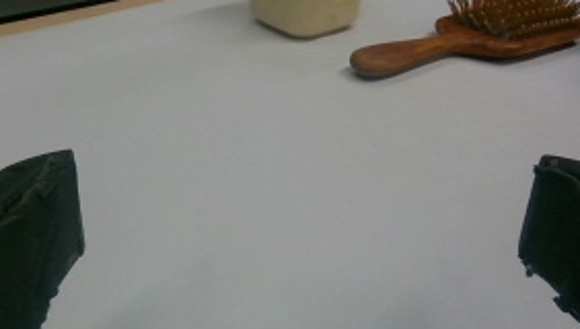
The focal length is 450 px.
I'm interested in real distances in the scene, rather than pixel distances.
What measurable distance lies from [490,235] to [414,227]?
3.4 cm

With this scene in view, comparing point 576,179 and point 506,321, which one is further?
point 506,321

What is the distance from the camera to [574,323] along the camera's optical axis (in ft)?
0.566

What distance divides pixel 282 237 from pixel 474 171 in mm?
117

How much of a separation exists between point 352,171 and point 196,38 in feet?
0.710

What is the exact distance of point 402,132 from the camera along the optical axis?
0.902ft

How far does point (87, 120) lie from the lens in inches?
10.42

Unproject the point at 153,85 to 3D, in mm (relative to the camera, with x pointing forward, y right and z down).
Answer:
(306, -97, -56)

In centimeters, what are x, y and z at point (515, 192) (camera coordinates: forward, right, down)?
(23.4, 11.3, 1.4)

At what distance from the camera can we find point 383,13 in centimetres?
46.1

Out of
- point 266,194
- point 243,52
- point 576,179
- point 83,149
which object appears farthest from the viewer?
point 243,52

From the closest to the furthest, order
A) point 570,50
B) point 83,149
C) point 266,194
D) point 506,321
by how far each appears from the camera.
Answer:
point 506,321
point 266,194
point 83,149
point 570,50

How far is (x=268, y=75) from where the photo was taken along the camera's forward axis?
328 mm

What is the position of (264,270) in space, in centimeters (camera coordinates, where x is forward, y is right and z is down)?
(18.2, -1.1, 4.3)

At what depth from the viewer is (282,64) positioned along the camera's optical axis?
13.61 inches

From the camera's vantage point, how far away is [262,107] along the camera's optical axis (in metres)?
0.288

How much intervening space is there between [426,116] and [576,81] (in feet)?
0.477

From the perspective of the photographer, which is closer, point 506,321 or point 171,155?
point 506,321

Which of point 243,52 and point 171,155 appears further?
point 243,52

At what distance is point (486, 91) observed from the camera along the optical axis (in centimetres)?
32.6

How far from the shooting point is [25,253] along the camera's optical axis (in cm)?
6.7

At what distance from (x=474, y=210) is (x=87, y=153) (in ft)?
0.664
